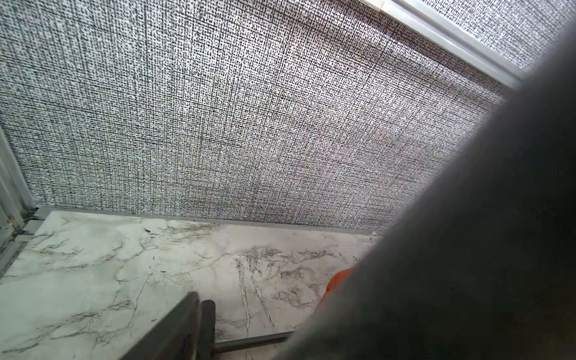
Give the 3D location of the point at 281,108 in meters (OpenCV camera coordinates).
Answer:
(-0.012, -0.124, 0.404)

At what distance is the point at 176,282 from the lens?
0.381 m

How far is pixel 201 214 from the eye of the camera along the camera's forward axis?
505 millimetres

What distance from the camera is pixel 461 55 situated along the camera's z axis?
0.359 meters

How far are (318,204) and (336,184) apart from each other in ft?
0.233

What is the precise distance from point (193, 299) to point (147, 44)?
13.16 inches

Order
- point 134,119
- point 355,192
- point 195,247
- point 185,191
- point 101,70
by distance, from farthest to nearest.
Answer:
point 355,192 > point 185,191 > point 195,247 > point 134,119 > point 101,70

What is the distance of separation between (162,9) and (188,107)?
0.125m

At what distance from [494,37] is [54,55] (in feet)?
2.245

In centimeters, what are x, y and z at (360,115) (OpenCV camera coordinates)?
(14.9, -12.4, 44.4)

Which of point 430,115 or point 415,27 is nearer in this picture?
point 415,27

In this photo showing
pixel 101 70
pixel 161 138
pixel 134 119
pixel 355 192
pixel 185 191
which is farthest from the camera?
pixel 355 192

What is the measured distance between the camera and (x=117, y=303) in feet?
1.092

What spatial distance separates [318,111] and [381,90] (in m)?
0.126

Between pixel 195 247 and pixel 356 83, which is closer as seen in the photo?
pixel 356 83

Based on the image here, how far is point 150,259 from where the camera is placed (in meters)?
0.391

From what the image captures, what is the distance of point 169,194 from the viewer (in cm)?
46.2

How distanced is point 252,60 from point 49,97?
29.1cm

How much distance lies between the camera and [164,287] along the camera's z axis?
0.369 m

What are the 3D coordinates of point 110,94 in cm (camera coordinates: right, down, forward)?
(-26.5, -12.0, 32.7)

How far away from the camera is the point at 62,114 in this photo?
0.330m

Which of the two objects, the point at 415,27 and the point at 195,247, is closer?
the point at 415,27

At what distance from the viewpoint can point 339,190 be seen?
22.39 inches
